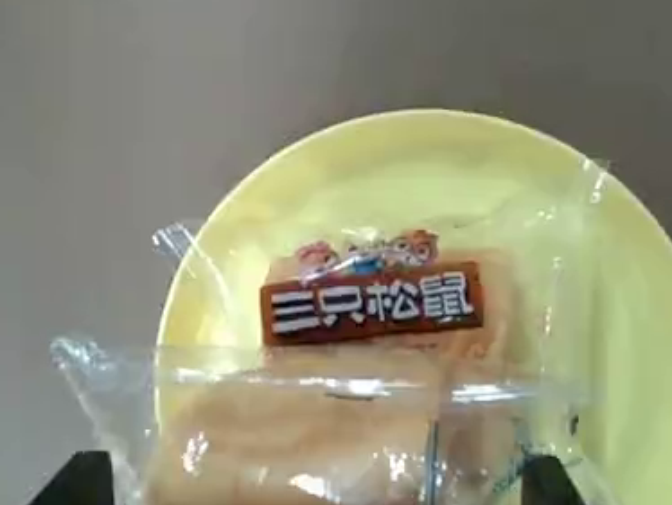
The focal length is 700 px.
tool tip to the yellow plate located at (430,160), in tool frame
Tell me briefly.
Roughly 0.031 meters right, 0.066 meters up and 0.091 meters forward.

